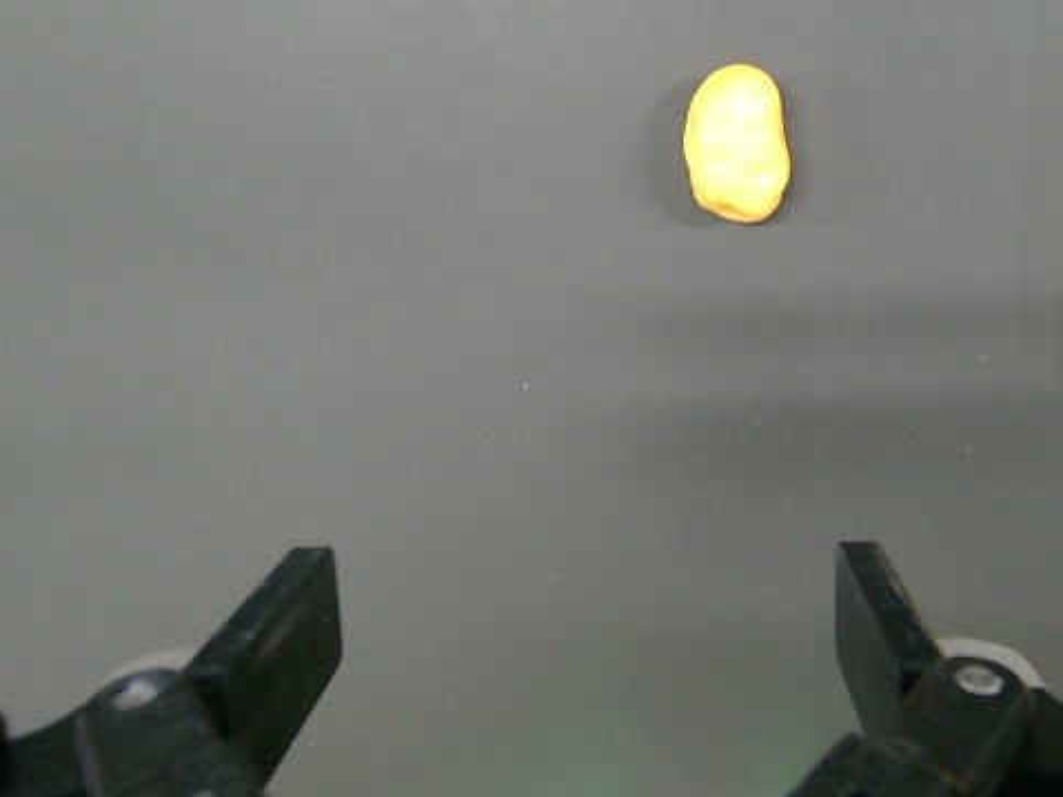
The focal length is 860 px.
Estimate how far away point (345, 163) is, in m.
0.552
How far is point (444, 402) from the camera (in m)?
0.583
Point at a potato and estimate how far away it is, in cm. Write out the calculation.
Position in the image: (737, 156)
Opposite edges: (724, 68), (746, 222)
Size in the image = √((746 - 724)² + (222 - 68)²) = 156 px
Actual size ≈ 9.1 cm
Depth = focal length · actual size / size in the image = 860 · 9.1 / 156 = 50.2 cm
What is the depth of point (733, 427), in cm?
58.4
